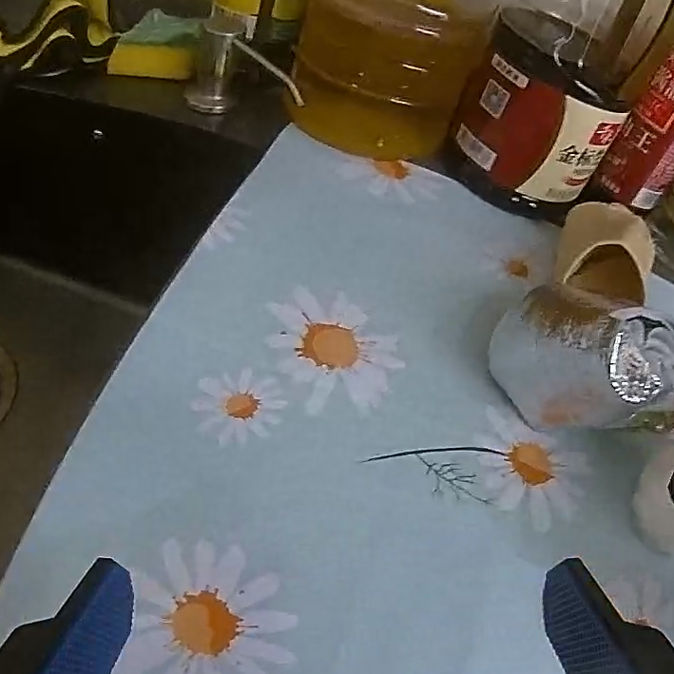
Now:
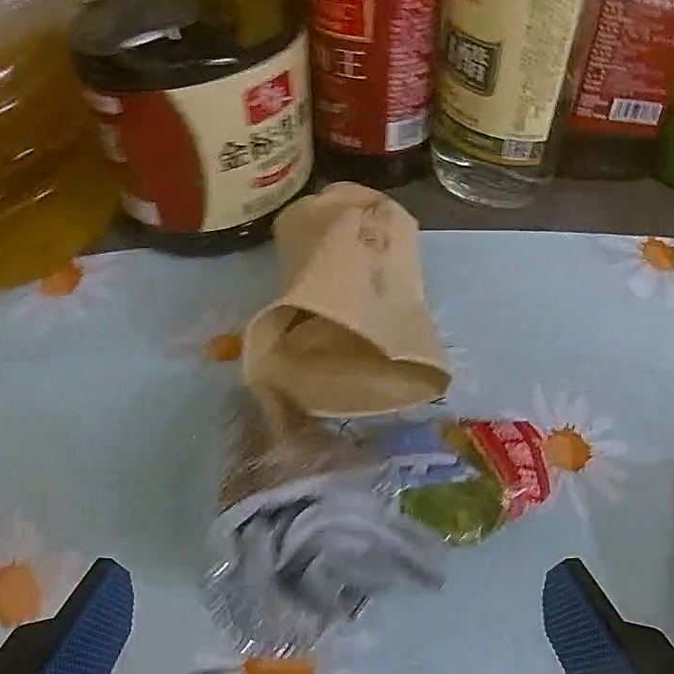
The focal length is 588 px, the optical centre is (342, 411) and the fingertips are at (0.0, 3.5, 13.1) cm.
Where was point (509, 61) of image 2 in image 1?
out of view
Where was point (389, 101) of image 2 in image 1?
[651, 173]
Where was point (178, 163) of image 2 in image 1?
[536, 140]
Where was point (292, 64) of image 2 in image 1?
[621, 122]
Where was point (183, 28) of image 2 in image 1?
[577, 64]
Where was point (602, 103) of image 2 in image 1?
out of view
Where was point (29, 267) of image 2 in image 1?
[364, 146]
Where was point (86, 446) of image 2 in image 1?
[407, 279]
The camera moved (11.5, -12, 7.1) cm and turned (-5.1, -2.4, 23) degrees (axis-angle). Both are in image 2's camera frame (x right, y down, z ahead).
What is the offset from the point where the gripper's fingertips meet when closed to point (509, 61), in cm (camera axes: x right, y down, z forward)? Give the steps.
In image 1: out of view, so can't triangulate
Estimated depth: about 19.9 cm
Right of the camera: about 6.7 cm
Down from the camera: about -14.1 cm
Offset = (right, down, depth) - fingertips = (6.7, -14.1, 19.9) - (0.0, 3.5, 13.1) = (6.7, -17.6, 6.8) cm
Between the fingers? no
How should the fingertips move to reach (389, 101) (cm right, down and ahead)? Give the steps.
In image 1: (651, 173)
Lens distortion: too large to triangulate
Estimated depth: about 23.7 cm
Right of the camera: about 2.1 cm
Down from the camera: about -13.9 cm
Offset = (right, down, depth) - fingertips = (2.1, -13.9, 23.7) - (0.0, 3.5, 13.1) = (2.1, -17.4, 10.6) cm
Between the fingers? no
